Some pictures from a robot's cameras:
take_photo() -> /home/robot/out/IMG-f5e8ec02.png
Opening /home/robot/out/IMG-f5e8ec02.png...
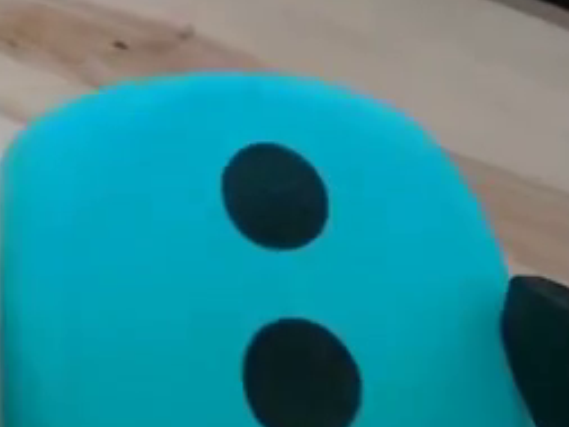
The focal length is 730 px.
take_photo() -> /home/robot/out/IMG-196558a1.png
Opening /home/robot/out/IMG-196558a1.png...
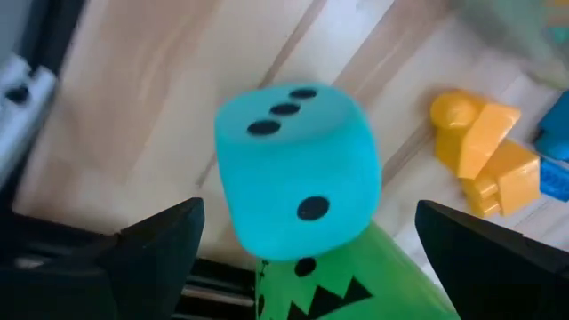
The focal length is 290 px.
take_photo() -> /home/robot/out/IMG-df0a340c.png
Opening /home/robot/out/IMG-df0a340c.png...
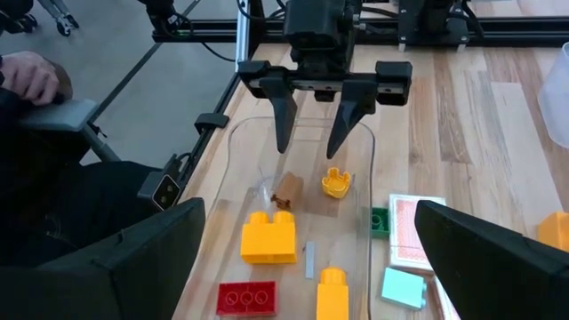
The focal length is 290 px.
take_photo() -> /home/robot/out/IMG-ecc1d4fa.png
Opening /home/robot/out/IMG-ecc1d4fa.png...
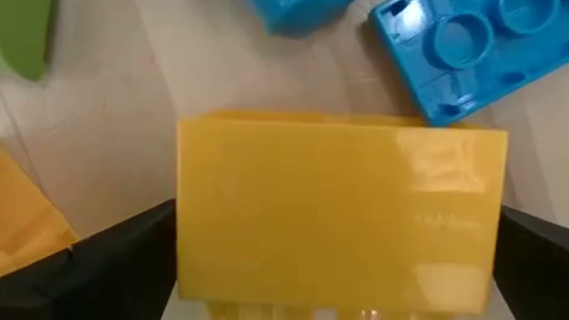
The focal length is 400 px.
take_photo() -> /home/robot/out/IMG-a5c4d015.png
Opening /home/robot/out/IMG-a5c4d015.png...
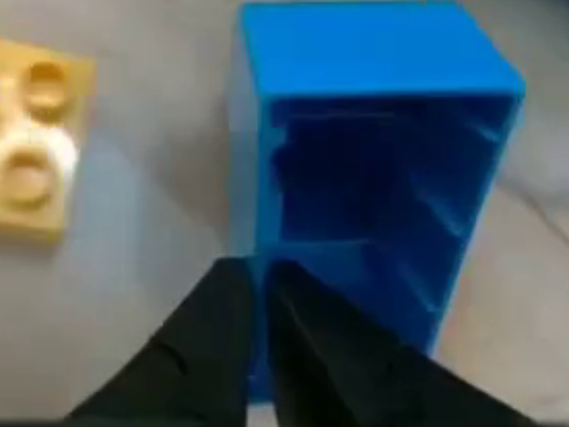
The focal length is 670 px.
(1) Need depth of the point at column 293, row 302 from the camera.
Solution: 9.0 cm.
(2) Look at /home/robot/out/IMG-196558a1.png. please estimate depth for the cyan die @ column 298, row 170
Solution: 12.9 cm.
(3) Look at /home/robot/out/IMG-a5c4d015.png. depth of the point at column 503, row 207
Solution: 16.4 cm.
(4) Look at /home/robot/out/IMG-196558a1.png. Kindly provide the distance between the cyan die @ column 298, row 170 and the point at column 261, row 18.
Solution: 9.7 cm.
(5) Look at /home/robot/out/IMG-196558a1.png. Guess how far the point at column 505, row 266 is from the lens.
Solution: 6.9 cm.
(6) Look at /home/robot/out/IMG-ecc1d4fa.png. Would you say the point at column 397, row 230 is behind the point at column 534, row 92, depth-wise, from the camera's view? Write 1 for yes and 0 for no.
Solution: 0
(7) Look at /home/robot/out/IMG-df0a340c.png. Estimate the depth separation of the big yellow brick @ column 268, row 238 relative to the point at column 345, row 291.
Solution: 4.6 cm.
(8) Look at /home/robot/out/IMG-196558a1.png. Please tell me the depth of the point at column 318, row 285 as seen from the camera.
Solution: 17.5 cm.
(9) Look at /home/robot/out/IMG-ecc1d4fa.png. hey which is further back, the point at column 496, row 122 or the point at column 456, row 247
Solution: The point at column 496, row 122.
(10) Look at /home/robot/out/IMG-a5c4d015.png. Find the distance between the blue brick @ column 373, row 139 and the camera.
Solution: 12.8 cm.
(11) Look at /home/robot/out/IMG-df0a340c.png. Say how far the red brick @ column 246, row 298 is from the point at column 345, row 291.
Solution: 10.5 cm.
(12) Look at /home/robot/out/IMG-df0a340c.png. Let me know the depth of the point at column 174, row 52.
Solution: 231.8 cm.
